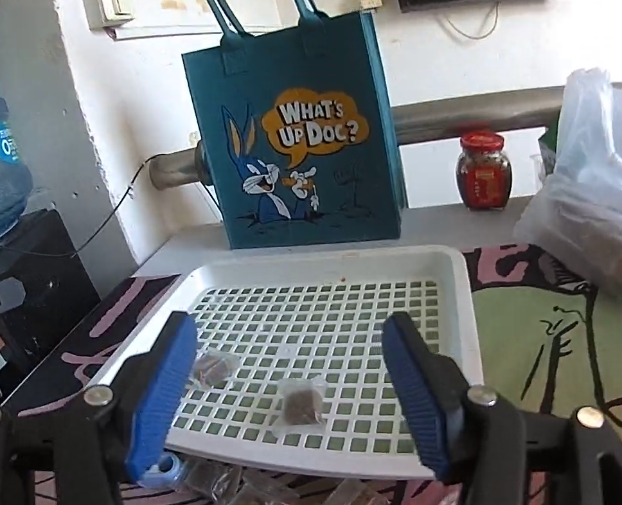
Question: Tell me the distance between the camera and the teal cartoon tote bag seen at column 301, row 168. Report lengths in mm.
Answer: 521 millimeters.

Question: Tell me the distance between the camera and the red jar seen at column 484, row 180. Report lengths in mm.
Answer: 493 millimeters.

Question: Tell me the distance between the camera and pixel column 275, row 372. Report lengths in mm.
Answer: 322 millimeters.

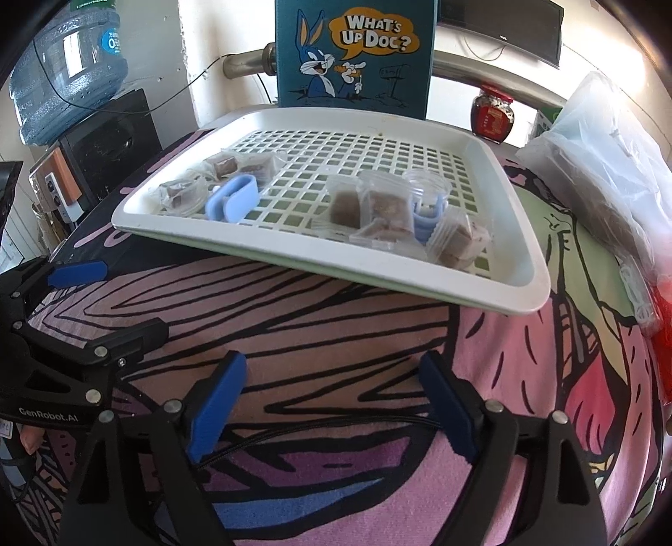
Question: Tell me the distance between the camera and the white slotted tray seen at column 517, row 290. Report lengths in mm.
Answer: 101 millimeters.

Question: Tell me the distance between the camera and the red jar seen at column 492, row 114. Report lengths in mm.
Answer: 305 millimeters.

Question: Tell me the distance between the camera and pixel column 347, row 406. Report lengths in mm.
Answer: 106 millimeters.

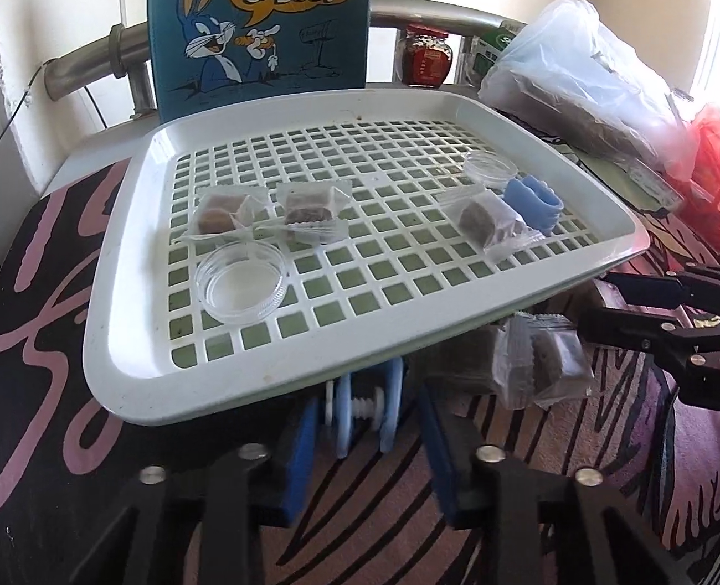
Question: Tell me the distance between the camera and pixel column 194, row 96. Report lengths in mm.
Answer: 307 millimeters.

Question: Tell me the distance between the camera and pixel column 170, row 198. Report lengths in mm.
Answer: 193 millimeters.

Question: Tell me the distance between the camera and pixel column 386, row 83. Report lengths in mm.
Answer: 451 millimeters.

